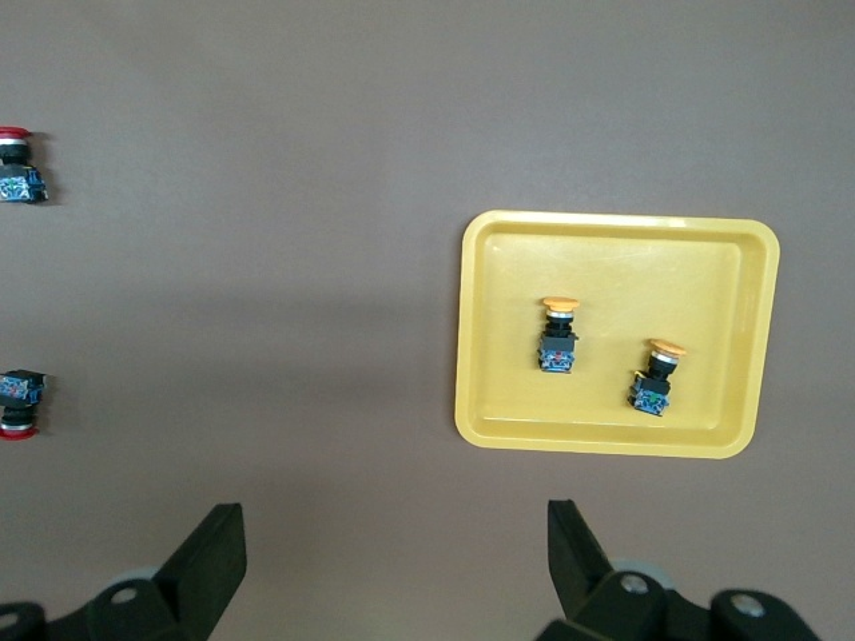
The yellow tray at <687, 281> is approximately 33.6 centimeters in width.
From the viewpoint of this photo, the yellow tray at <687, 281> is 57.4 centimeters away.
